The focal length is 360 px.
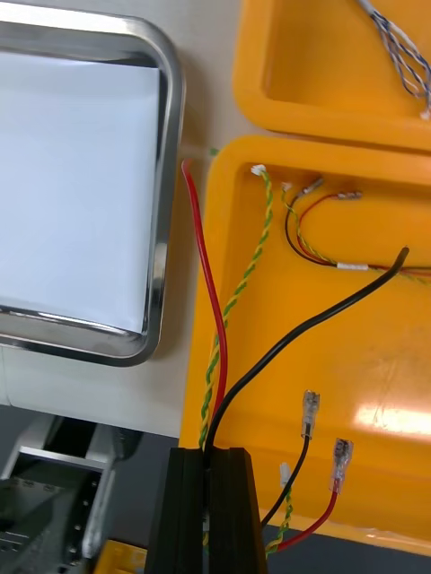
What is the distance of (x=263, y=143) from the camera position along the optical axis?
0.662ft

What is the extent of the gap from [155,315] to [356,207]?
0.585ft

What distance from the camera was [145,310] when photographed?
1.035 feet

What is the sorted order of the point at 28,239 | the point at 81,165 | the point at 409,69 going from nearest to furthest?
the point at 409,69 < the point at 81,165 < the point at 28,239

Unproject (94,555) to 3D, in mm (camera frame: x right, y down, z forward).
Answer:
(-193, 460, 598)

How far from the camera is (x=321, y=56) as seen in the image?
0.781 ft

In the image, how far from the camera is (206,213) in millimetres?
220

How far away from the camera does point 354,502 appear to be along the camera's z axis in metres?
0.315

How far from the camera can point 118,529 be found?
149.5 cm

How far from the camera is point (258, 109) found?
19.6cm

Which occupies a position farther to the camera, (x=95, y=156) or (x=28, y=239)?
(x=28, y=239)

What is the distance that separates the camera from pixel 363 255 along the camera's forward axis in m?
0.281

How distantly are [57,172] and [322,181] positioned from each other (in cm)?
20.8

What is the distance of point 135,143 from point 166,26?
8.1cm

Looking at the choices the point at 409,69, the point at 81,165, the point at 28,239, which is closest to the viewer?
the point at 409,69

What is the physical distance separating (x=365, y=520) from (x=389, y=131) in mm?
308

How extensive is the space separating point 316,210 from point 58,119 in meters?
0.210

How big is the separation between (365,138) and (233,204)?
8.3 cm

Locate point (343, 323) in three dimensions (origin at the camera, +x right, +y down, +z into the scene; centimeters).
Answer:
(11.6, 3.1, 30.2)

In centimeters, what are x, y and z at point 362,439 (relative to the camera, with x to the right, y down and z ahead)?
(14.9, 14.8, 34.0)

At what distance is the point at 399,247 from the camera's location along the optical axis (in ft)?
0.905

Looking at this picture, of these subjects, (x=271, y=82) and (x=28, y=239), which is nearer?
(x=271, y=82)

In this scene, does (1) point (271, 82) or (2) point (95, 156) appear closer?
(1) point (271, 82)
